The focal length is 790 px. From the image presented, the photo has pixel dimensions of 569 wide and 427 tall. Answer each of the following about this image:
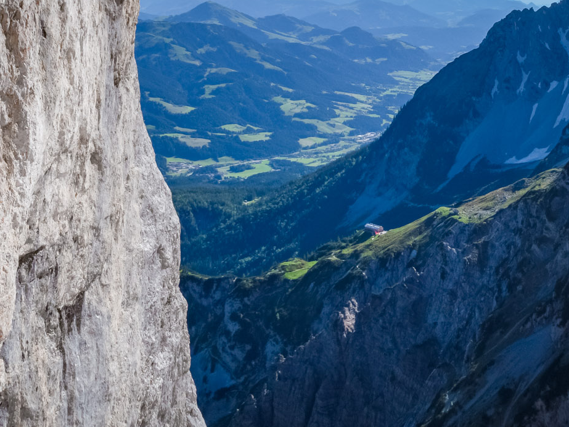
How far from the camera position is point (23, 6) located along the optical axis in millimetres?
15674

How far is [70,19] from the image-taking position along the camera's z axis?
700 inches

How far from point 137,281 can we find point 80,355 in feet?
15.7

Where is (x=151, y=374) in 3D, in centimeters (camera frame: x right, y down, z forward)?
(-423, 514, 2561)

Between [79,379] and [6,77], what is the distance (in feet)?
27.5

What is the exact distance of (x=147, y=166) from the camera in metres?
26.6

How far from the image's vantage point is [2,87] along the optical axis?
1505 centimetres

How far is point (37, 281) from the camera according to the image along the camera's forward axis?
17621mm

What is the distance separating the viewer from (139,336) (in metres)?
24.8

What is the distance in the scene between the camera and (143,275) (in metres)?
25.3

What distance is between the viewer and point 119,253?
22895 millimetres

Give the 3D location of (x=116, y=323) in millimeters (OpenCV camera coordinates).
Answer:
(-4749, 3090, 22601)

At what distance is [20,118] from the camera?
50.3ft

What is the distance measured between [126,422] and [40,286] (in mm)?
7066

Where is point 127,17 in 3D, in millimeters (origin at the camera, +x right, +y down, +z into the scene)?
(-4475, -5617, 22727)
